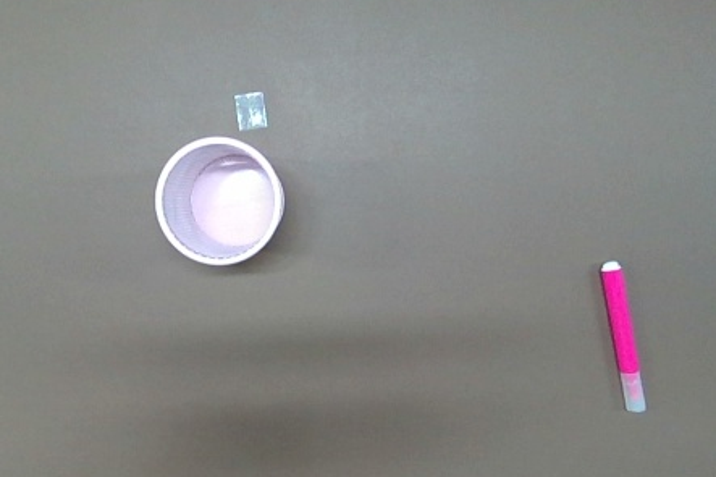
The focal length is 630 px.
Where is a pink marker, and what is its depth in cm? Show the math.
Pixel: (621, 327)
Edge pixels: (610, 263), (637, 411)
Size in the image = sqrt((637 - 610)**2 + (411 - 263)**2) = 150 px
True size ~ 13.2 cm
Distance = focal length * true size / size in the image = 630 * 13.2 / 150 = 55.4 cm
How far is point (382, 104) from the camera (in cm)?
51.8
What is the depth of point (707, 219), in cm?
51.5
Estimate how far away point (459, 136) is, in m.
0.518
